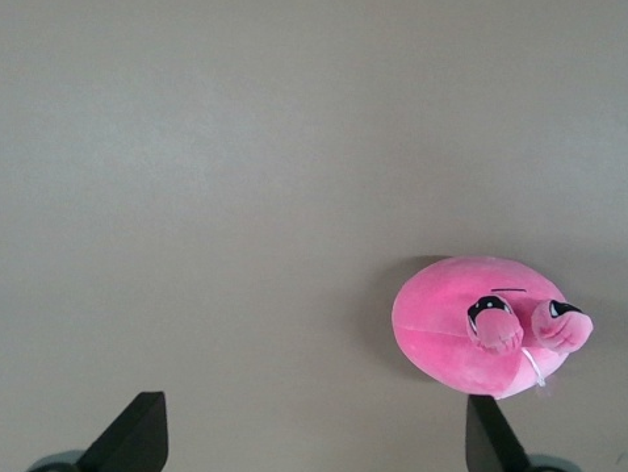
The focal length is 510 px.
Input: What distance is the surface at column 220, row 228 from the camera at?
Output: 0.630 m
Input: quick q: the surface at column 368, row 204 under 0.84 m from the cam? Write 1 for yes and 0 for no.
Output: 1
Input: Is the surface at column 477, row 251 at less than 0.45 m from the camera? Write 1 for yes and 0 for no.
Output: 0
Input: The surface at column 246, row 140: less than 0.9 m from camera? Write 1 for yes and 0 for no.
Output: 1
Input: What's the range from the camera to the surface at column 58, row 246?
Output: 0.642 m
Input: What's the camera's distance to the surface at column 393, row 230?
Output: 0.619 m
